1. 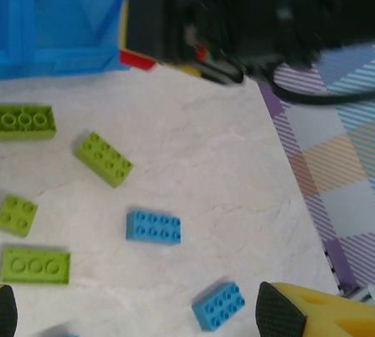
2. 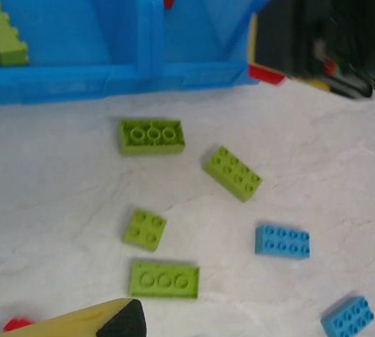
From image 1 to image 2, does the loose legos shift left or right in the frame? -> right
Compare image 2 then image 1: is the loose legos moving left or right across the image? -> left
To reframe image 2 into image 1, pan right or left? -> right
